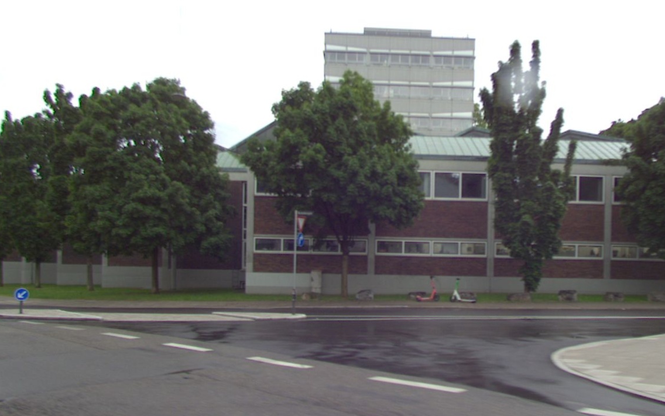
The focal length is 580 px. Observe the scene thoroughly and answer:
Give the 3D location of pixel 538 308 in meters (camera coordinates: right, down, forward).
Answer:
(9.97, 4.68, 27.17)

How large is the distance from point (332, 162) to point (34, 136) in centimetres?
3010

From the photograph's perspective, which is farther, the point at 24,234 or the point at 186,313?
the point at 24,234

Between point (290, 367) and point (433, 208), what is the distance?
2429 cm

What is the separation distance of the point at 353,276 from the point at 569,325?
1609 cm

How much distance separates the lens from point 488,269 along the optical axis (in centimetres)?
3381

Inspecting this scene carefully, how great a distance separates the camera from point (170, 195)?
3362 cm

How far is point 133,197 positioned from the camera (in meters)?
31.8

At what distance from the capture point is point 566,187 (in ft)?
97.7

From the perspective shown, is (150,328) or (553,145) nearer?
(150,328)

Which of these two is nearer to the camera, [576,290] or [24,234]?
[576,290]

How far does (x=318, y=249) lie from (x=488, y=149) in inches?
442

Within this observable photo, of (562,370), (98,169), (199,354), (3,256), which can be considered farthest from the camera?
(3,256)

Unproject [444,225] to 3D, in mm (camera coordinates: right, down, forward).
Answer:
(6666, 975, 34188)

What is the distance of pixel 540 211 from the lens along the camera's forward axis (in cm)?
3068

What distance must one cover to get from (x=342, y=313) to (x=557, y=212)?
455 inches

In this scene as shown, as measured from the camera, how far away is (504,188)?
2882cm

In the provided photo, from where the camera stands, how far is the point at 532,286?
28744 millimetres

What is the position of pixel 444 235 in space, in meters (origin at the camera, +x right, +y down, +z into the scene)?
(6.63, 1.59, 34.08)

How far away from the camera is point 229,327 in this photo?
2056cm

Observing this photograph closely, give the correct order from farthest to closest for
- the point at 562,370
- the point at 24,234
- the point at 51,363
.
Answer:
the point at 24,234 > the point at 51,363 > the point at 562,370

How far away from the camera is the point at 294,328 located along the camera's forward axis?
19782 mm

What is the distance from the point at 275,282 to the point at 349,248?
665 cm
